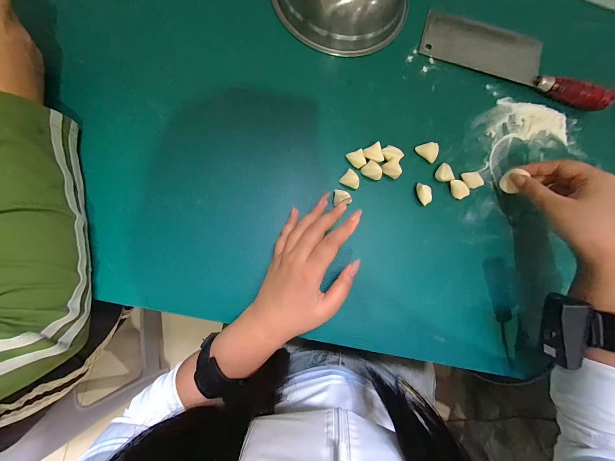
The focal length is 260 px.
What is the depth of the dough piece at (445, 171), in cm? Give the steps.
Endpoints: (434, 175), (454, 175)
Physical size: about 2.8 cm
Size in pixels = 454 - 434 = 20 px
Distance from the camera = focal length * physical size / size in pixels = 260 * 2.8 / 20 = 36.4 cm
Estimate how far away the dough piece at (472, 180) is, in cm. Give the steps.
Endpoints: (462, 180), (483, 180)
Physical size: about 2.9 cm
Size in pixels = 483 - 462 = 21 px
Distance from the camera = focal length * physical size / size in pixels = 260 * 2.9 / 21 = 35.9 cm
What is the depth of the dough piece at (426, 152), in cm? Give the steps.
Endpoints: (414, 150), (439, 150)
Physical size: about 3.3 cm
Size in pixels = 439 - 414 = 25 px
Distance from the camera = focal length * physical size / size in pixels = 260 * 3.3 / 25 = 34.3 cm
